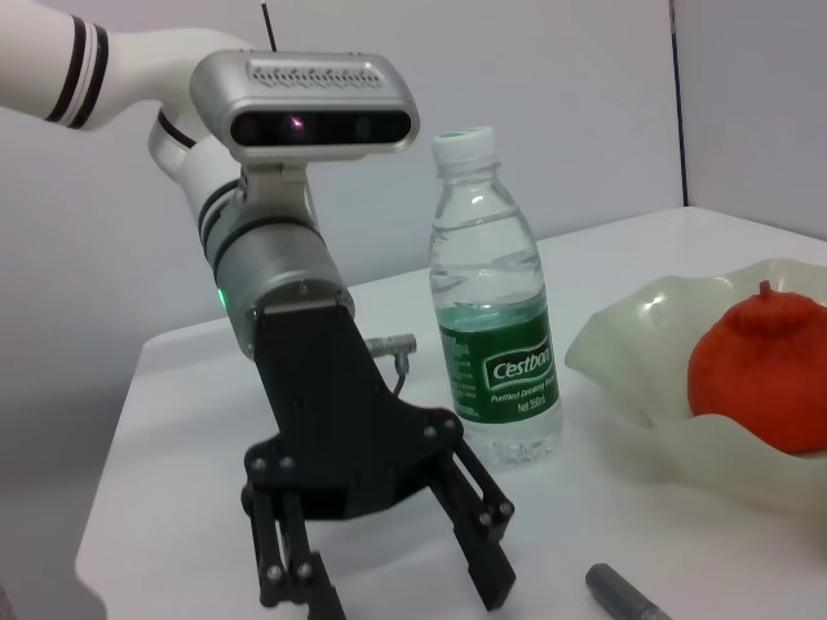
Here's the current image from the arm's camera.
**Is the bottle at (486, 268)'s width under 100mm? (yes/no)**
yes

